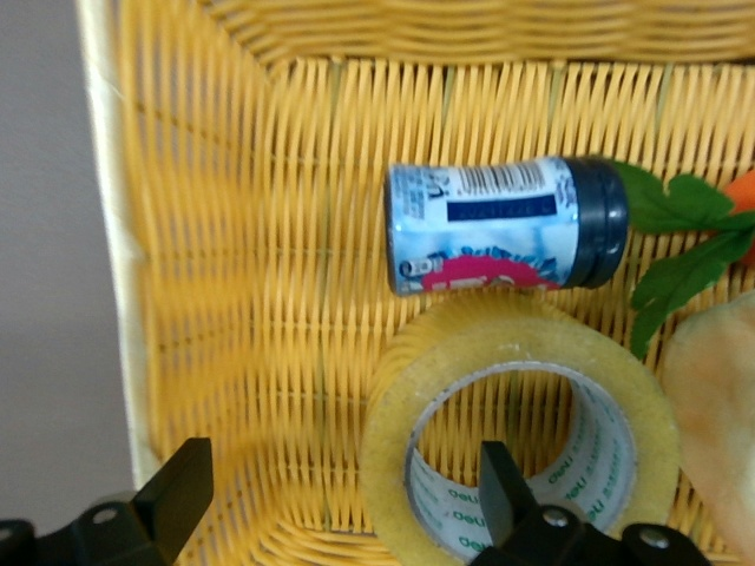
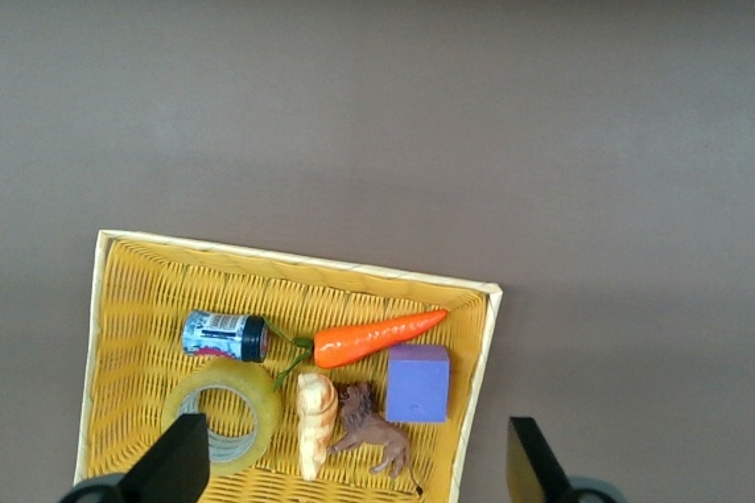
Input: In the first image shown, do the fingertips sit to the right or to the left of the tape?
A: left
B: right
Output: A
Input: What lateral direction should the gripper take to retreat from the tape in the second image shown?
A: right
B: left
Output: A
